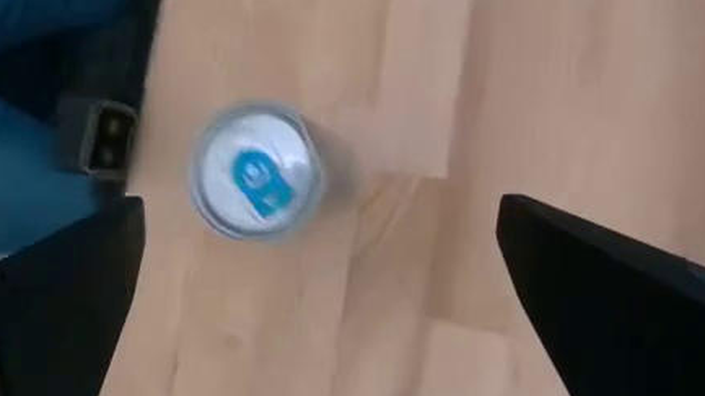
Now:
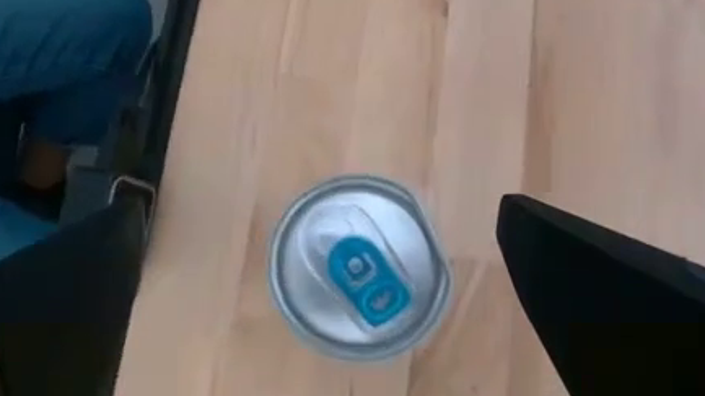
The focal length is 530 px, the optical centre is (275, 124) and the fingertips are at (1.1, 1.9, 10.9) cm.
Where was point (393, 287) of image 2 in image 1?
[281, 187]
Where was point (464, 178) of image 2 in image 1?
[404, 101]
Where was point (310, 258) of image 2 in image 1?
[220, 165]
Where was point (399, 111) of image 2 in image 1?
[351, 40]
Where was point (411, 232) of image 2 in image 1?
[295, 146]
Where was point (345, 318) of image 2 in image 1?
[244, 211]
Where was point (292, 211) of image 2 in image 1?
[208, 129]
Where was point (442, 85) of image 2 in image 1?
[390, 16]
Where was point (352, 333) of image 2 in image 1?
[249, 221]
